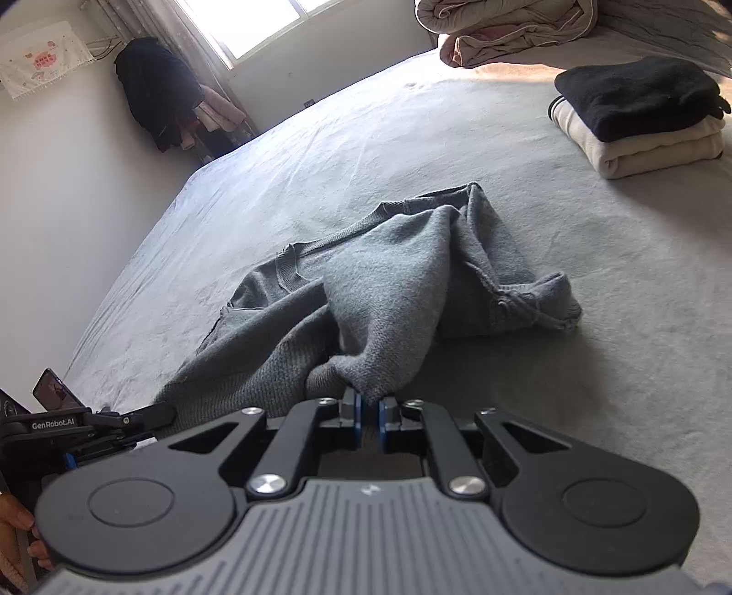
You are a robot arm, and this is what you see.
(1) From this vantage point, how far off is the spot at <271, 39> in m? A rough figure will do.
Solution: ~1.8 m.
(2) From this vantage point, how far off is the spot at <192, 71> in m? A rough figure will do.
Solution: ~1.8 m.
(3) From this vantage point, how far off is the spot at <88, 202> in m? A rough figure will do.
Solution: ~1.5 m.
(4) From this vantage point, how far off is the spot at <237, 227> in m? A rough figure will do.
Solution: ~0.7 m.
